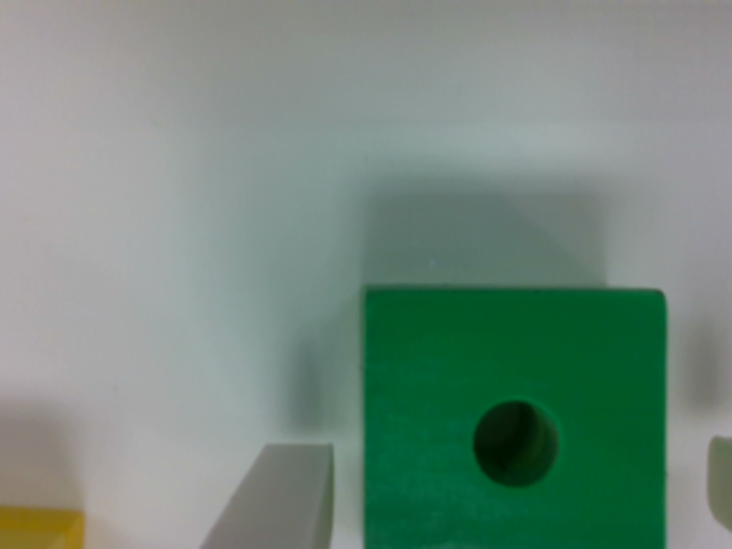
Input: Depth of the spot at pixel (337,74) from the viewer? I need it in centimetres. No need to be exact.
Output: about 16 cm
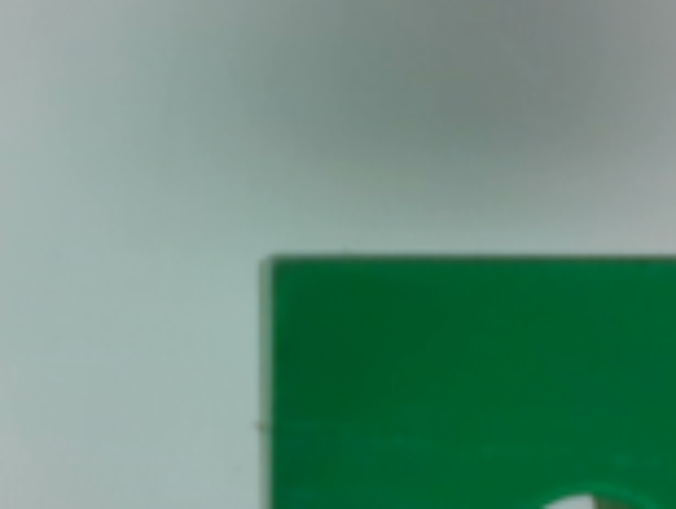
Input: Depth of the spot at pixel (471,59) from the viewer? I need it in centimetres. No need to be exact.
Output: about 23 cm
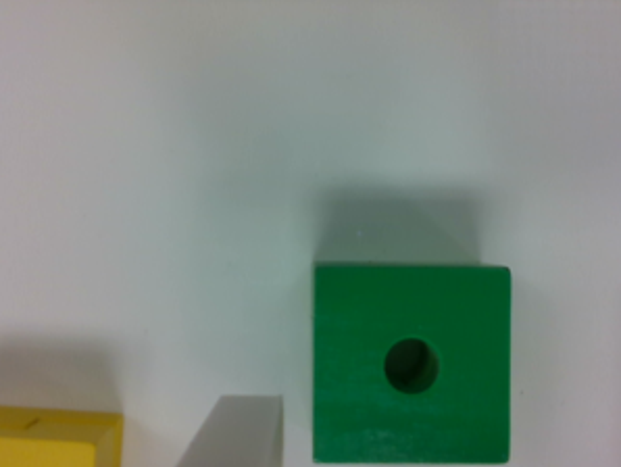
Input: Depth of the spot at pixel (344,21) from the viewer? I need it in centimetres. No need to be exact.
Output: about 22 cm
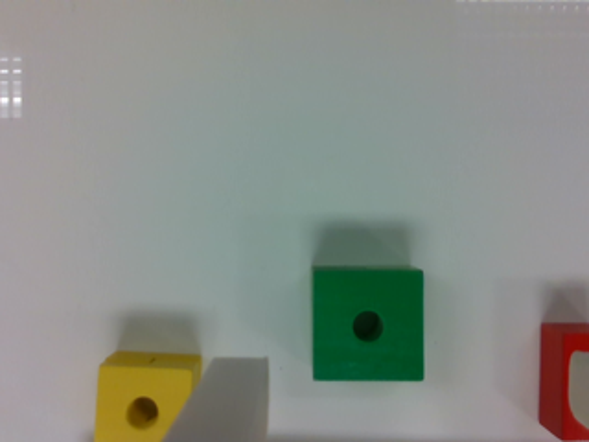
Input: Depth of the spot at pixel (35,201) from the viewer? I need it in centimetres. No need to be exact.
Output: about 33 cm
